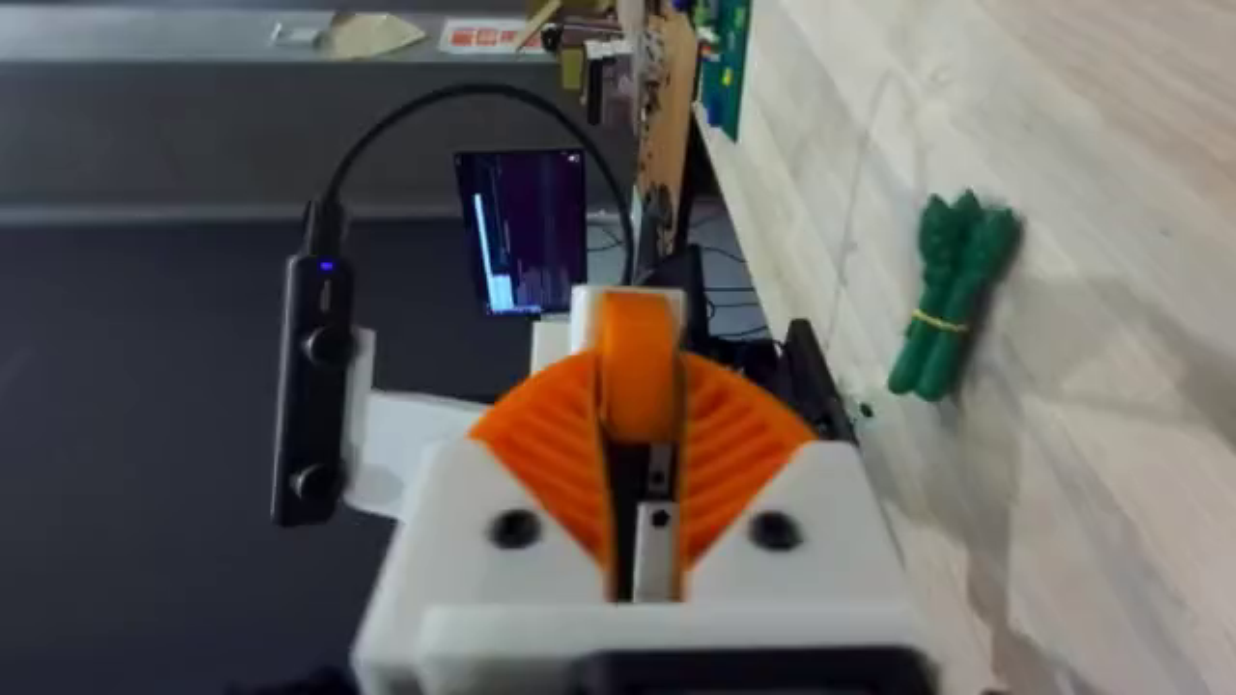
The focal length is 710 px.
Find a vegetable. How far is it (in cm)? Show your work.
Location: (951, 290)
Endpoints: (936, 400), (976, 198)
Size in pixels = sqrt((976 - 936)**2 + (400 - 198)**2) = 206 px
Real size ~ 9.2 cm
Distance = focal length * real size / size in pixels = 710 * 9.2 / 206 = 31.7 cm
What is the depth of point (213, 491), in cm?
251.1
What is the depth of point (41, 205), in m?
3.569
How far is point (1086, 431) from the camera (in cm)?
24.9
